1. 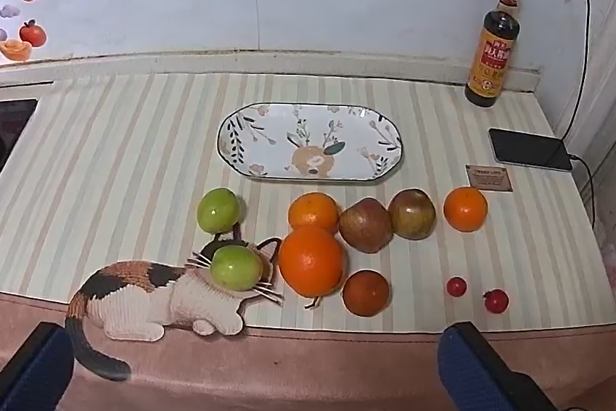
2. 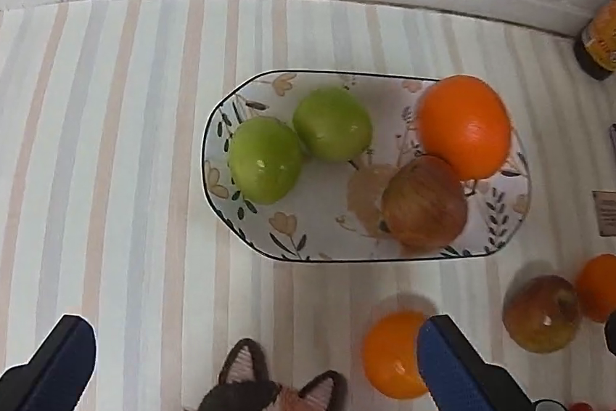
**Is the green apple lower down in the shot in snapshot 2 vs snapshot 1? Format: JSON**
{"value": "no"}

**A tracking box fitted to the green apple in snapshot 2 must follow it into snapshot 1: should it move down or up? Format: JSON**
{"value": "down"}

